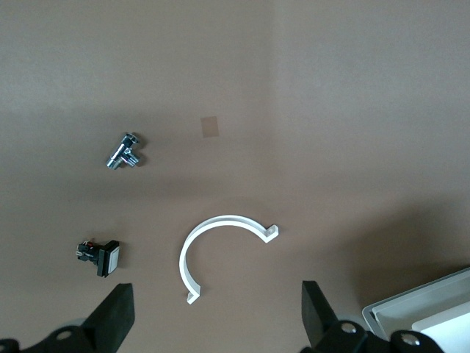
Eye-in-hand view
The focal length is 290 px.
The forward offset of the metal fitting at 123,152 from the gripper's fingertips along the approach axis is 259 millimetres.
The left/right displacement of the metal fitting at 123,152 relative to the tool tip is 156 millimetres to the left.
